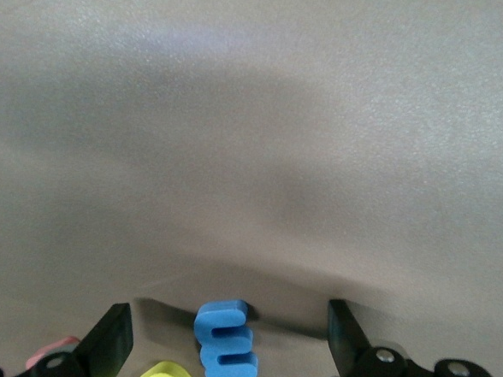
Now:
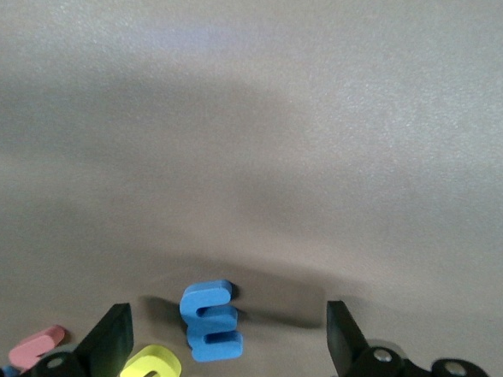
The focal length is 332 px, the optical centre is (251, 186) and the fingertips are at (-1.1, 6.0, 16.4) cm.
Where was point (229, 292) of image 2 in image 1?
[245, 314]
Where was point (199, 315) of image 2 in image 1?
[213, 336]
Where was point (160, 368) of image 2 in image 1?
out of view
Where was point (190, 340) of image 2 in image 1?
[203, 360]
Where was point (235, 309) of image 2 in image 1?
[250, 330]
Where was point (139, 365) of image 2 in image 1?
out of view
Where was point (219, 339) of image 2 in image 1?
[233, 361]
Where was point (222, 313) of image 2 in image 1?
[237, 334]
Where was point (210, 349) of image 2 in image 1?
[223, 370]
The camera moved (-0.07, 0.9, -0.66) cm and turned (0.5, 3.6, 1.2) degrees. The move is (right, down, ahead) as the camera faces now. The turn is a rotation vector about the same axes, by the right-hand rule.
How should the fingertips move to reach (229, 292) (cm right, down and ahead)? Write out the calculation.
In image 1: (245, 314)
Lens distortion: small
Without the rotation = (245, 314) rotated by (-0.5, -3.6, -1.2) degrees = (227, 318)
Shift in y = 318 - 292 = 26 px
Pixels from centre = 318 - 186 = 132 px
Depth = (focal length · move down - pixels from centre · move ahead) / shift = (332 · 0.9 - 132 · (-0.66)) / 26 = (298.8 - (-87.12)) / 26 = 385.92 / 26 = 14.8 cm
Right of the camera = (x - centre x) · depth / focal length = (229 - 251) · 14.8 / 332 = -1.0 cm
Down from the camera = (y - centre y) · depth / focal length = (292 - 186) · 14.8 / 332 = 4.7 cm
From the fingertips = (right, down, depth) - fingertips = (-1.0, 4.7, 14.8) - (-1.1, 6.0, 16.4) = (0.1, -1.3, -1.6) cm
Is that point where the fingertips would close? maybe
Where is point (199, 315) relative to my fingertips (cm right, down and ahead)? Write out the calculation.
In image 1: (213, 336)
Lens distortion: small
Without the rotation = (213, 336) rotated by (-0.5, -3.6, -1.2) degrees = (195, 342)
Shift in y = 342 - 315 = 27 px
Pixels from centre = 342 - 186 = 156 px
Depth = (focal length · move down - pixels from centre · move ahead) / shift = (332 · 0.9 - 156 · (-0.66)) / 27 = (298.8 - (-102.96)) / 27 = 401.76 / 27 = 14.9 cm
Right of the camera = (x - centre x) · depth / focal length = (199 - 251) · 14.9 / 332 = -2.3 cm
Down from the camera = (y - centre y) · depth / focal length = (315 - 186) · 14.9 / 332 = 5.8 cm
From the fingertips = (right, down, depth) - fingertips = (-2.3, 5.8, 14.9) - (-1.1, 6.0, 16.4) = (-1.2, -0.2, -1.5) cm
Is that point where the fingertips would close? yes
